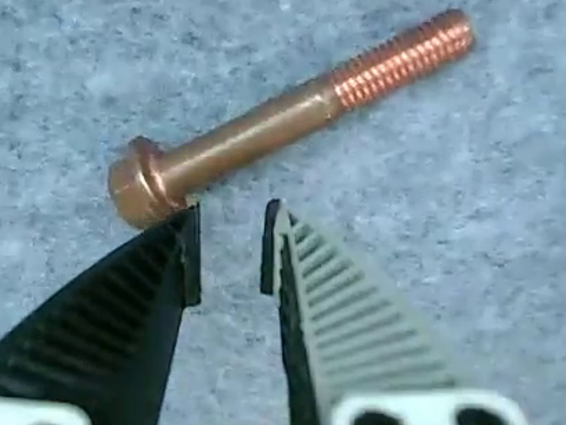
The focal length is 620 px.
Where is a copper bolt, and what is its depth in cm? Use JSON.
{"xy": [287, 118], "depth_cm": 12.0}
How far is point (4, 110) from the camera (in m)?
0.127
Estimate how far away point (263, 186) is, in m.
0.133
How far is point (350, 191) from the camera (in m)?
0.133
